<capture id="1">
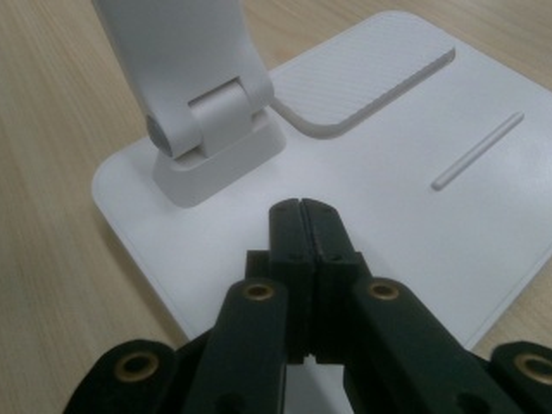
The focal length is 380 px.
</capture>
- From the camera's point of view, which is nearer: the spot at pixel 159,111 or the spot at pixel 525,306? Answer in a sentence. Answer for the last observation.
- Between the spot at pixel 159,111 and the spot at pixel 525,306, the lens is nearest to the spot at pixel 159,111.
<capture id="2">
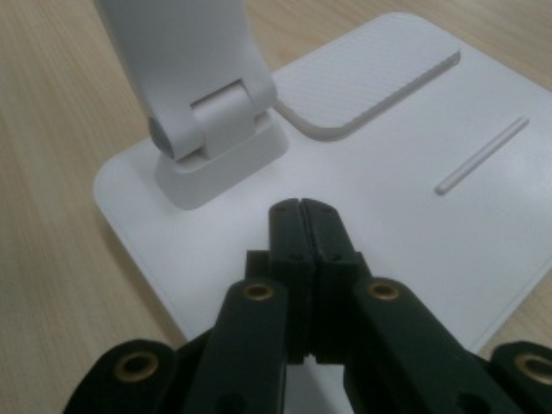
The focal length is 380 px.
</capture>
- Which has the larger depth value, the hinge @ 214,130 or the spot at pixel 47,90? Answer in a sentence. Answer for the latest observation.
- Given the hinge @ 214,130 and the spot at pixel 47,90, the farther one from the lens is the spot at pixel 47,90.
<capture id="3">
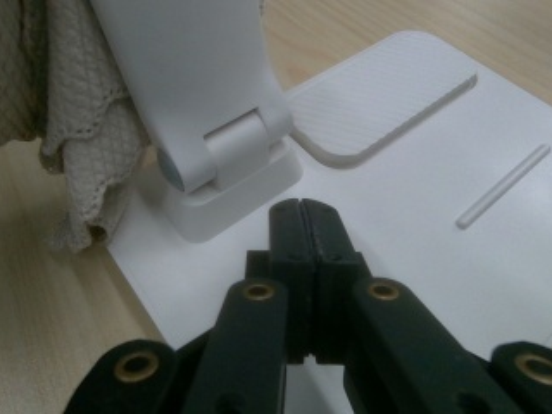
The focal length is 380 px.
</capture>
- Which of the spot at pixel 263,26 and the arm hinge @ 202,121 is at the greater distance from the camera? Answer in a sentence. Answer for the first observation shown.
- Of the spot at pixel 263,26 and the arm hinge @ 202,121, the camera is farther from the spot at pixel 263,26.
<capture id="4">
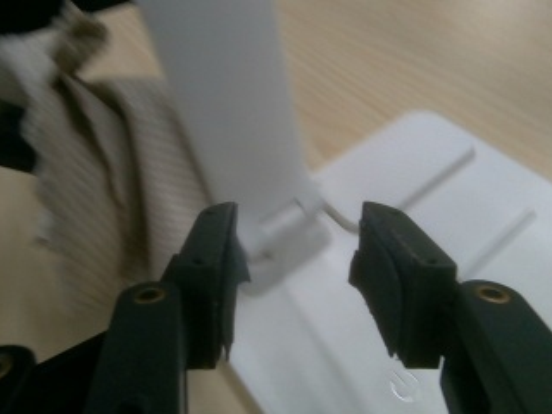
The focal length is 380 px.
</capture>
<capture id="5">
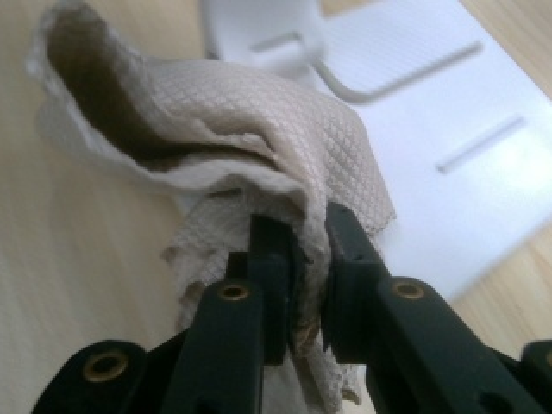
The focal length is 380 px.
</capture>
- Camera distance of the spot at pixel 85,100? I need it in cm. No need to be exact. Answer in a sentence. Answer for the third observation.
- The spot at pixel 85,100 is at a depth of 9 cm.
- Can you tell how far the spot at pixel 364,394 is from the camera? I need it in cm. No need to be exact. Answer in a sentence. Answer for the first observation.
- Seen from the camera, the spot at pixel 364,394 lies at a depth of 6 cm.
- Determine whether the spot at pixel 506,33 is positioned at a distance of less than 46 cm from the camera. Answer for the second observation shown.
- yes
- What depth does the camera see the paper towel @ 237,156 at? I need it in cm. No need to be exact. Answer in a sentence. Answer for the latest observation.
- The camera is separated from the paper towel @ 237,156 by 8 cm.
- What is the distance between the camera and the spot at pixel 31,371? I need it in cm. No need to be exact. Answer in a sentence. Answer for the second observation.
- The spot at pixel 31,371 is at a depth of 11 cm.
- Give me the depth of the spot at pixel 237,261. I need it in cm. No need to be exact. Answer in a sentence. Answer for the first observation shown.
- Relative to the camera, the spot at pixel 237,261 sits at a depth of 11 cm.
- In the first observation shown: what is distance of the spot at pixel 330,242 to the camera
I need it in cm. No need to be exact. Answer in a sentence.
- Seen from the camera, the spot at pixel 330,242 lies at a depth of 8 cm.
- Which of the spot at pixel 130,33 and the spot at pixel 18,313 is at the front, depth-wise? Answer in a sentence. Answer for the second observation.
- Checking the spot at pixel 130,33 against the spot at pixel 18,313, the one with less depth is the spot at pixel 130,33.
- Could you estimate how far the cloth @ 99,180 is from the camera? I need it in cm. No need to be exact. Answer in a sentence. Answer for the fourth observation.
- The depth of the cloth @ 99,180 is 13 cm.
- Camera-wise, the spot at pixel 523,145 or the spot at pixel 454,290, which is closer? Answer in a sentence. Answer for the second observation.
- Looking at the spot at pixel 523,145 and the spot at pixel 454,290, what sits nearer the lens is the spot at pixel 454,290.
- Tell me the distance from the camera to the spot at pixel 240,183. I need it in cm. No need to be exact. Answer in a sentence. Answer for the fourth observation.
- In camera coordinates, the spot at pixel 240,183 has a depth of 13 cm.
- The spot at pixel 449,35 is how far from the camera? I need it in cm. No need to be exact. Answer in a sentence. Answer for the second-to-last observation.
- The spot at pixel 449,35 sits 31 cm from the camera.
